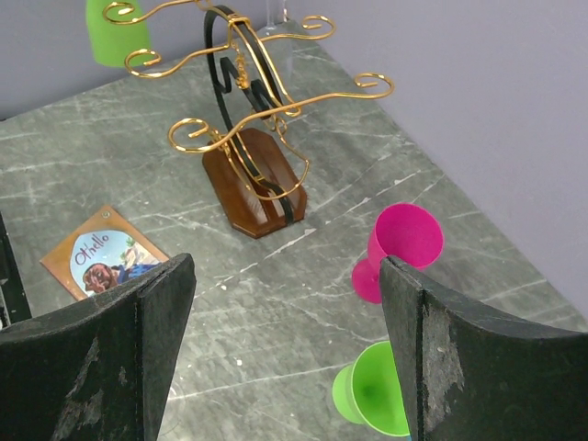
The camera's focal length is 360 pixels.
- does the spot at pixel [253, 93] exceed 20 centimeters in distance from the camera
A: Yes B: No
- A
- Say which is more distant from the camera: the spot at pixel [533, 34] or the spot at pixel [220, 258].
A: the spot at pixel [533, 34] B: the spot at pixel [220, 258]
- B
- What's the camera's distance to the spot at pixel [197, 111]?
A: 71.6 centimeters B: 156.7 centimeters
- A
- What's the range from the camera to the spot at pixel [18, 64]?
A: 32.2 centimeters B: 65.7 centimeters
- B
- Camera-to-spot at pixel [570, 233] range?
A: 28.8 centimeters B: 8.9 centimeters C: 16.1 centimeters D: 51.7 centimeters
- D
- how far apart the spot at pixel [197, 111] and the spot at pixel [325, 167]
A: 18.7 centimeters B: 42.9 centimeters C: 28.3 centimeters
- C
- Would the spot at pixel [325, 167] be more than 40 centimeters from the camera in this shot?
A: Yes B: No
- A
